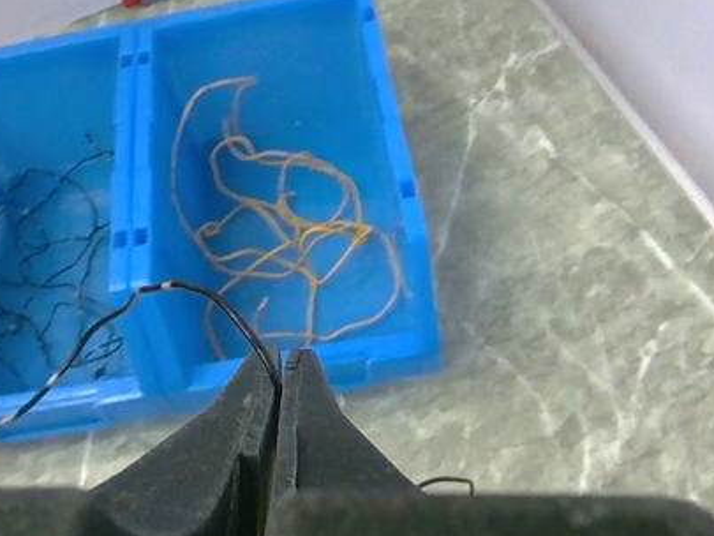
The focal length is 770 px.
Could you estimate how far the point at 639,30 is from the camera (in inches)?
22.12

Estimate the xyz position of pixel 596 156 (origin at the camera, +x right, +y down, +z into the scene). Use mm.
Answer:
(164, -77, 535)

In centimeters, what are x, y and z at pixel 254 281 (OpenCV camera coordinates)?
(-6.7, 0.9, 49.6)

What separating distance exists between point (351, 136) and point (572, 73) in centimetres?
17.2

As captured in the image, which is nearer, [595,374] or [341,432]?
[341,432]

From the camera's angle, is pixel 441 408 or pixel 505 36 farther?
pixel 505 36

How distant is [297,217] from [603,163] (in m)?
0.212

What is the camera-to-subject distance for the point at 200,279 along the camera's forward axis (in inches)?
18.88

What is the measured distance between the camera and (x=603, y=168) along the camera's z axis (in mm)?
530

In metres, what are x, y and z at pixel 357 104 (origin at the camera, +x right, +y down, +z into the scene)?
(-0.001, -0.116, 0.549)

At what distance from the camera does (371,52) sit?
45.1cm

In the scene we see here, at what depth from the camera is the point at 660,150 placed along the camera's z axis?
1.749 ft

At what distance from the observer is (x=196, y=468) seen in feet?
0.280

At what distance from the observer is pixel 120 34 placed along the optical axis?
0.481m

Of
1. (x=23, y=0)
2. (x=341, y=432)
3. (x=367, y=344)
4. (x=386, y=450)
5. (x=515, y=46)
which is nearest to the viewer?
(x=341, y=432)

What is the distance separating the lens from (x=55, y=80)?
501 millimetres

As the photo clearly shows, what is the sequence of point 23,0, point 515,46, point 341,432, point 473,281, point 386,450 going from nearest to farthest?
point 341,432
point 386,450
point 473,281
point 515,46
point 23,0

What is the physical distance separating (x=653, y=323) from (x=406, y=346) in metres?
0.162

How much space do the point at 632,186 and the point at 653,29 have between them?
116mm

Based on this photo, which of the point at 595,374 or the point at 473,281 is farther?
the point at 473,281

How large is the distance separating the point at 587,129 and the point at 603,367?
0.182 m

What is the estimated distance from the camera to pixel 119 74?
1.515 ft

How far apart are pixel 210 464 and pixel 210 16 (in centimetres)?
44.1
